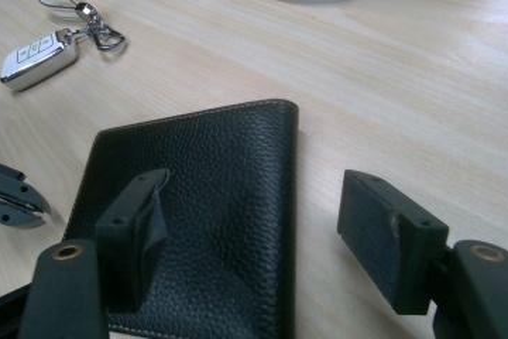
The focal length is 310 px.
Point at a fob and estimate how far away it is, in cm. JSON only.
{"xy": [33, 62], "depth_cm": 23.7}
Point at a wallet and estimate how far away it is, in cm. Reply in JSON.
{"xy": [222, 293], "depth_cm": 11.2}
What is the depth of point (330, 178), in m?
0.135
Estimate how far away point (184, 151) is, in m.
0.146
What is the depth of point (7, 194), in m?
0.145
